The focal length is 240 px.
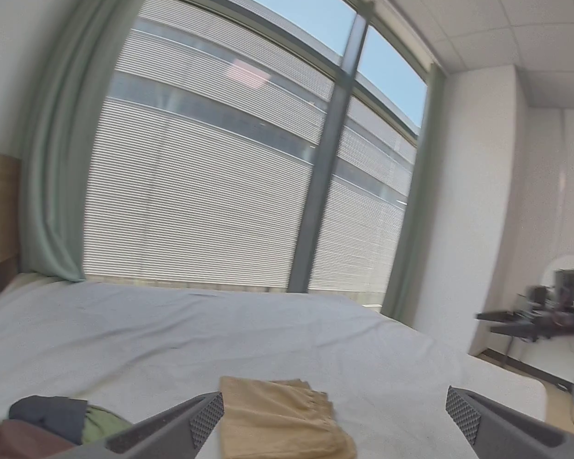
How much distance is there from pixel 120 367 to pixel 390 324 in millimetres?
1284

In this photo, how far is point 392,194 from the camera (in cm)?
209.7

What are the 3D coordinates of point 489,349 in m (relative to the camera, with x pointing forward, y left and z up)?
(1.631, -2.002, -1.139)

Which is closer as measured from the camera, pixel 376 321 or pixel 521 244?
pixel 376 321

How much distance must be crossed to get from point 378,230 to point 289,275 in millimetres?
922

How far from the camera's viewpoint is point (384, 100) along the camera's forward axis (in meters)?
1.967

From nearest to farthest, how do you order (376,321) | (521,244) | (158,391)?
(158,391)
(376,321)
(521,244)

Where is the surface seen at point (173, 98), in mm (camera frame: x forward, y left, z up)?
(1207, 622, 714)

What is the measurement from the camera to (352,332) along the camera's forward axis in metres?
0.992

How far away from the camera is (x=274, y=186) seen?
5.202ft

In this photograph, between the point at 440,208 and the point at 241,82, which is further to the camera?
the point at 440,208

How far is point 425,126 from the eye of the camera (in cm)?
200.0

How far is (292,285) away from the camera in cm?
167.1

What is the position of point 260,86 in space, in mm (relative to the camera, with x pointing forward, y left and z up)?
(1459, 192, 913)

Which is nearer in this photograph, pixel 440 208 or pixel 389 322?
pixel 389 322

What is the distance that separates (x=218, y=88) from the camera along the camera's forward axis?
1.329 metres

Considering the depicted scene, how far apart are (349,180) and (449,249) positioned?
3.494ft

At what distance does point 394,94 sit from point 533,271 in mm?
2192

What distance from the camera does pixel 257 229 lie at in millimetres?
1547

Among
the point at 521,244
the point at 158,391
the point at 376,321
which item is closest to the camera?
the point at 158,391

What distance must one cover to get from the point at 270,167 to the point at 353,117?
33.47 inches

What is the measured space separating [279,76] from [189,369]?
1.694m

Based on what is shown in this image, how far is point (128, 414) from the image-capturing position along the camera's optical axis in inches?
13.01
